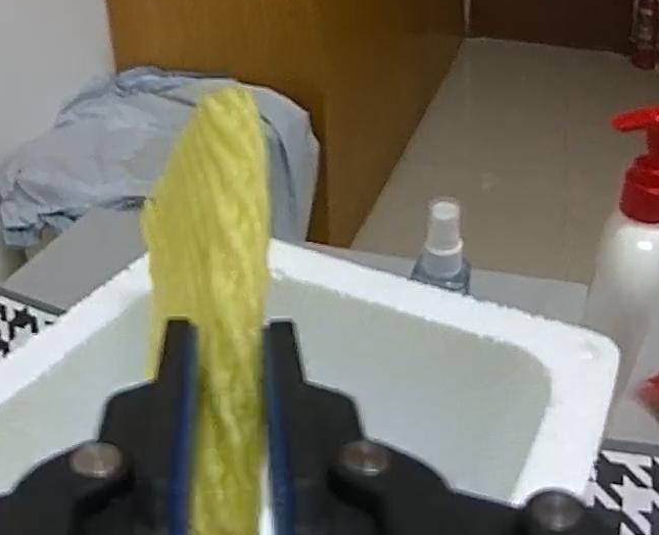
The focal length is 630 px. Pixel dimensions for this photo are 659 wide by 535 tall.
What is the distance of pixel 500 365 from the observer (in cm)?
20.3

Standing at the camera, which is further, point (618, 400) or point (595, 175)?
point (595, 175)

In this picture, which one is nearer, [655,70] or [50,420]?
[50,420]

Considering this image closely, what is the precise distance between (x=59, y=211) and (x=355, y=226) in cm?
94.4

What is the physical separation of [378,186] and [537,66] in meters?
1.69

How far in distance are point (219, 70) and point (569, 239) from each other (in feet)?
3.85

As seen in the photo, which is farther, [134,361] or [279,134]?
[279,134]

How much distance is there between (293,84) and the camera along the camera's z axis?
1409 mm

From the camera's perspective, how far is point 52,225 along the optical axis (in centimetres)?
115.6

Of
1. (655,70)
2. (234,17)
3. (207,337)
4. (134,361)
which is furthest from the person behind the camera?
(655,70)

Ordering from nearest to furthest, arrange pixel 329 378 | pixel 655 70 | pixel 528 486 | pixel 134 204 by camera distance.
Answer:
pixel 528 486, pixel 329 378, pixel 134 204, pixel 655 70

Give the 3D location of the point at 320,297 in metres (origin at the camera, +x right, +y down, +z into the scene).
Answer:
(-0.003, 0.011, 0.233)

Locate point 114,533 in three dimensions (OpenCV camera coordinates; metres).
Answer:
(-0.025, 0.034, 0.070)

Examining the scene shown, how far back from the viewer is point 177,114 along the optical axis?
4.431 ft

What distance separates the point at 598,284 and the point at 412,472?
24.6cm

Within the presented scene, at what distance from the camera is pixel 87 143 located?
1277 mm

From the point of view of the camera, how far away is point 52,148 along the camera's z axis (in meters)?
1.26

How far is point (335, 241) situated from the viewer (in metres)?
1.70

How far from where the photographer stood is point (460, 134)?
2496mm

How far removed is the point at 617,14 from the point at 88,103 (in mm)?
3137

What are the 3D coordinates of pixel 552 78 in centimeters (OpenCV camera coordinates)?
(118.6, -93.5, 301.0)

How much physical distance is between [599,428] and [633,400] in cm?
24.5

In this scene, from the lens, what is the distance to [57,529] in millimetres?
65
